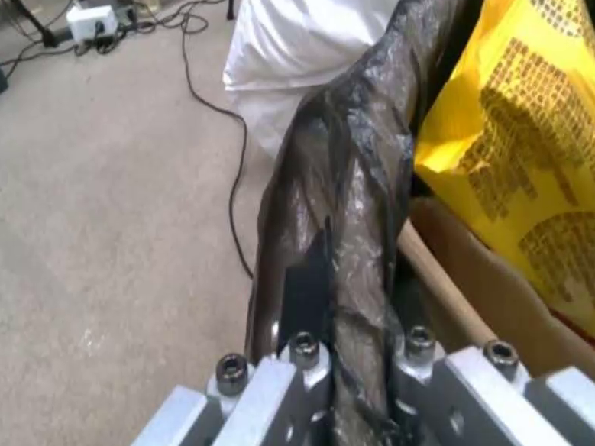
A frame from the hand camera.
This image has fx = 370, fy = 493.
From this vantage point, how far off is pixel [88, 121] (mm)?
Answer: The camera is separated from pixel [88, 121] by 1160 mm.
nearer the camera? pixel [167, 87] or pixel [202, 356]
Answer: Looking at pixel [167, 87] and pixel [202, 356], what sits nearer the lens is pixel [202, 356].
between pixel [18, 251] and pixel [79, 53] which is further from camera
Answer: Comparing pixel [79, 53] and pixel [18, 251], the more distant object is pixel [79, 53].
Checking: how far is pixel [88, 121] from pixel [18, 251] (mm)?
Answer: The Euclidean distance from pixel [88, 121] to pixel [18, 251] measures 425 mm.
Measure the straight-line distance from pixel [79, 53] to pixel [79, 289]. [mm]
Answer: The estimated distance from pixel [79, 289] to pixel [79, 53] is 1027 mm.
